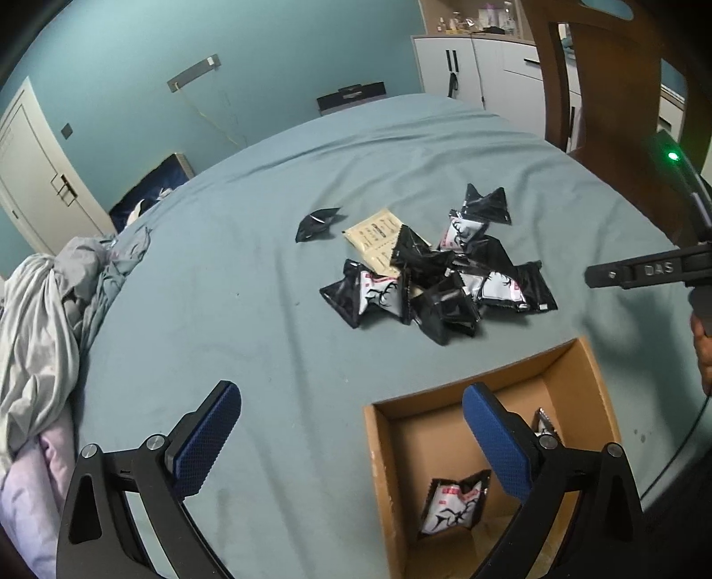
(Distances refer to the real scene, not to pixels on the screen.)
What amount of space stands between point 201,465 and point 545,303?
31.7 cm

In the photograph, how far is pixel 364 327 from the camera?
11.35 inches

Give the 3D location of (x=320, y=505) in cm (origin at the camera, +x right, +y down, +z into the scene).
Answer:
(-2.9, 17.8, 19.4)

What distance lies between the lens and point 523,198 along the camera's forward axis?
1.116 feet

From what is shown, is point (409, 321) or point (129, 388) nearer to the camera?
point (409, 321)

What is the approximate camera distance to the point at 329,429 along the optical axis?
0.23m

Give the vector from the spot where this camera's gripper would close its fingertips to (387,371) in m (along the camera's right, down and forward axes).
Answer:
(0.034, 0.029, 0.126)

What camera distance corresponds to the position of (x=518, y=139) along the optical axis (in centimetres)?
44.5

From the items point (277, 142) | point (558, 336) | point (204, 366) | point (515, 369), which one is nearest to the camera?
point (515, 369)

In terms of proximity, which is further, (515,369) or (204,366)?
(204,366)

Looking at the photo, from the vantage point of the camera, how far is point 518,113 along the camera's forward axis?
34.22 inches

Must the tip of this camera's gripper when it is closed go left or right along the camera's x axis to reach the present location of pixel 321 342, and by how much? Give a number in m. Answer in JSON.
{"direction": "left", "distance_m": 0.034}

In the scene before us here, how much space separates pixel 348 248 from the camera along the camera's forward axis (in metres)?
0.36

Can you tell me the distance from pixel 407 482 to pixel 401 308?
16.4 centimetres

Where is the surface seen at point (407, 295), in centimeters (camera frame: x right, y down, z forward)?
(5.5, -0.8, 27.4)

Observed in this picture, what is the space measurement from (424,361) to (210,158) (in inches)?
71.46

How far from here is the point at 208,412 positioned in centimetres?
8.2

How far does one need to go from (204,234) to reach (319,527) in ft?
1.75

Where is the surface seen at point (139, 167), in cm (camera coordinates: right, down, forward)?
(-138.8, -88.9, 121.6)

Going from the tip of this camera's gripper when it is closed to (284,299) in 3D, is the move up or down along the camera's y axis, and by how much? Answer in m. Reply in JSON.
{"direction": "up", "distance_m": 0.040}

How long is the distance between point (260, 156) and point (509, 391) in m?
0.77

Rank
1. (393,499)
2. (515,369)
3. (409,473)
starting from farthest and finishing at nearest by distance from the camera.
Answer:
(409,473) > (515,369) > (393,499)

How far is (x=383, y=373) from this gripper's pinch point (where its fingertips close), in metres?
0.13

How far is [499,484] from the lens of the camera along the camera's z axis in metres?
0.17

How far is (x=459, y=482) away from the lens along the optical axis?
0.555 feet

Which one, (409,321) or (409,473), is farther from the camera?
(409,321)

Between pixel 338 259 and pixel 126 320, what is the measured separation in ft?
1.47
